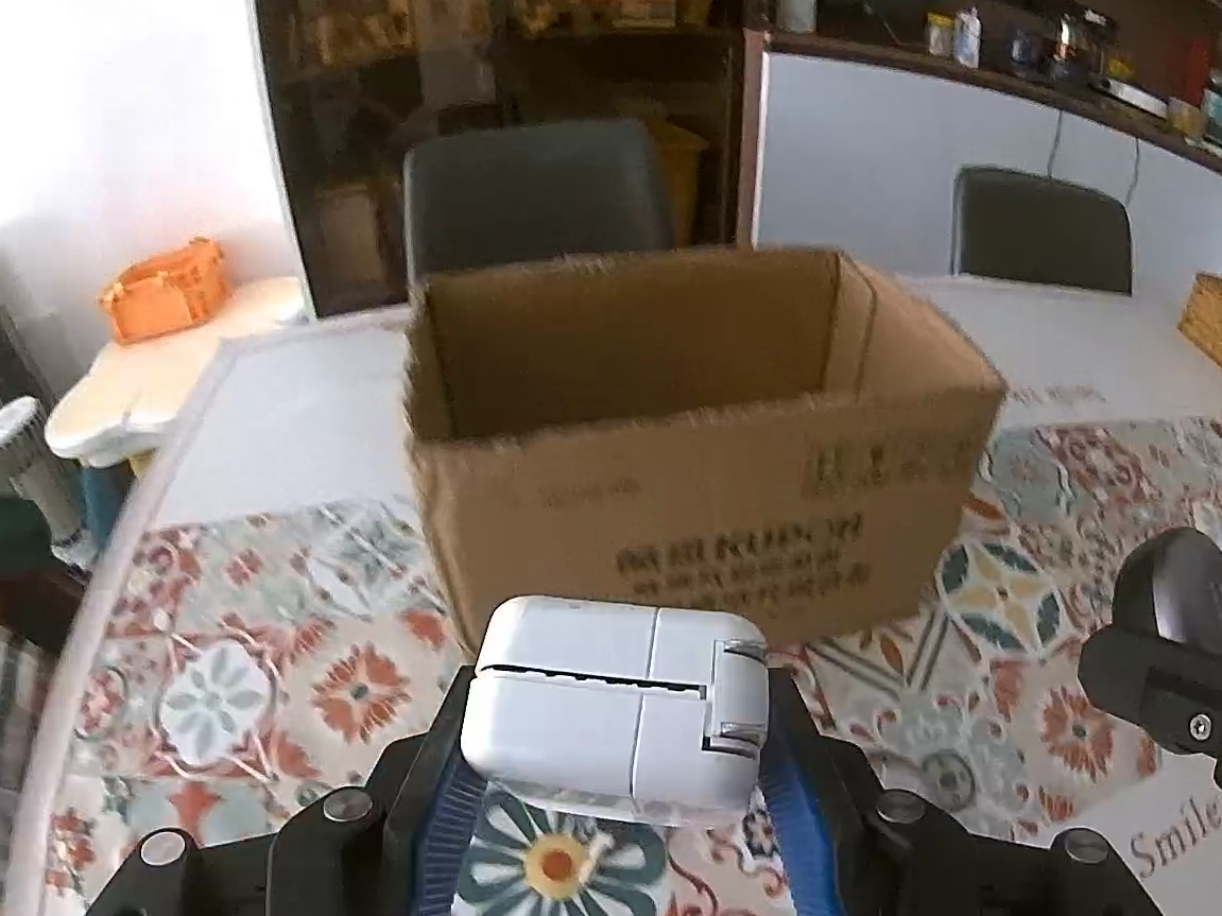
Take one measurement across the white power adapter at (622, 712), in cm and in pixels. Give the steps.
True size ≈ 4.3 cm
Opposite edges: (468, 699), (767, 726)
Apparent size = √((767 - 468)² + (726 - 699)²) = 300 px
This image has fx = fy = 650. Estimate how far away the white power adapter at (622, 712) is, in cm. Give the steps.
Distance from the camera = focal length × true size / apparent size = 650 × 4.3 / 300 = 9.3 cm
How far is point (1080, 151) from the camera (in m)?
0.946
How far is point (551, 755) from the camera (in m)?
0.085
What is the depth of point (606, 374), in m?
0.348
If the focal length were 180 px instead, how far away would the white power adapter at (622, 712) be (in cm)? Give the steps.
Distance from the camera = focal length × true size / apparent size = 180 × 4.3 / 300 = 2.6 cm
